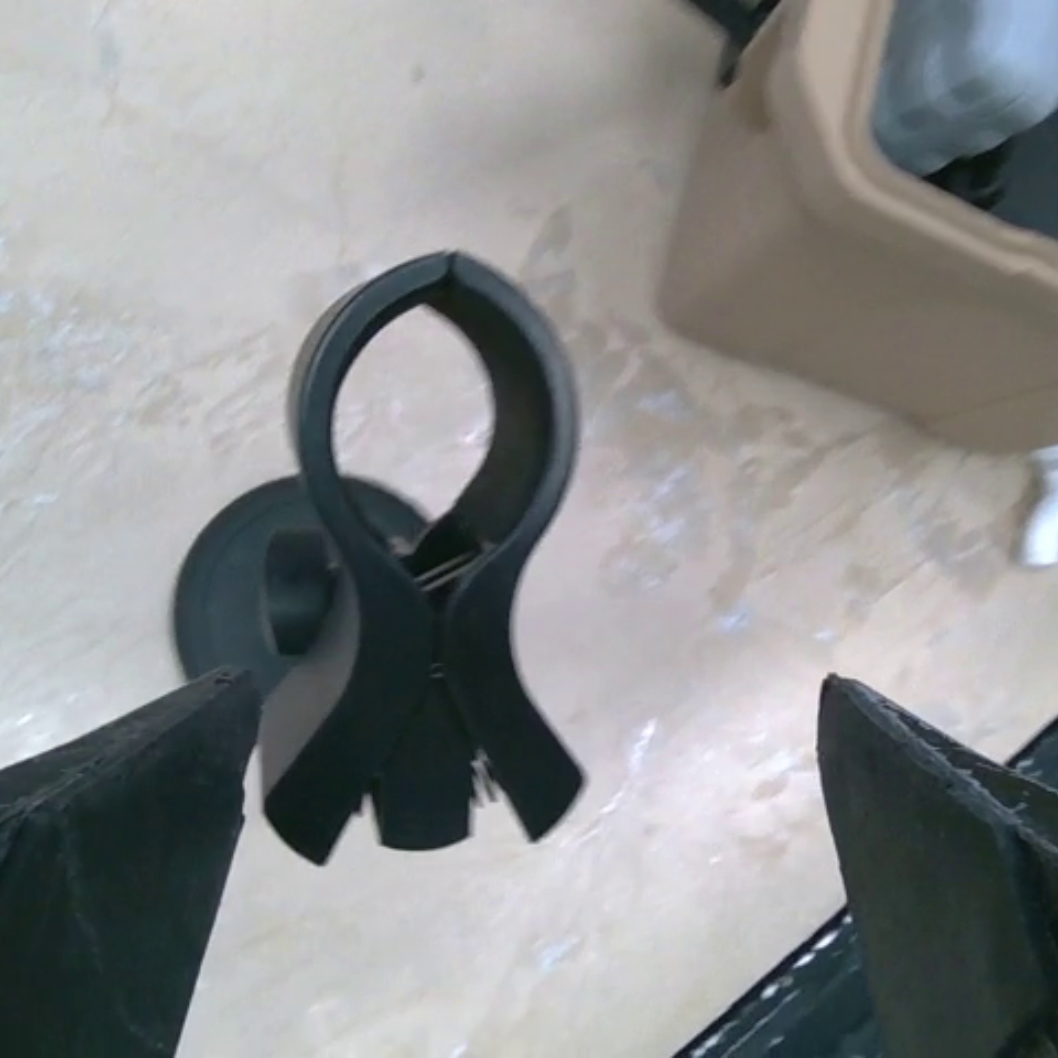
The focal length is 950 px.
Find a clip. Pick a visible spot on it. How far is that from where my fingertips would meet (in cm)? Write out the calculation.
Where the fingertips would meet: pixel (538, 693), depth ≈ 14.8 cm
Clip: pixel (351, 596), depth ≈ 14.8 cm
Forward = object depth - fingertip depth = 14.8 - 14.8 = 0.0 cm
Right of the fingertips ≈ -2.9 cm
Down from the fingertips ≈ -1.5 cm
Straight-line distance = sqrt(forward^2 + right^2 + down^2) = sqrt(0.0^2 + (-2.9)^2 + (-1.5)^2) = 3.3 cm
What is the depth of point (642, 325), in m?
0.430
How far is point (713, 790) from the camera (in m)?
0.416
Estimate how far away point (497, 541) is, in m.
0.155
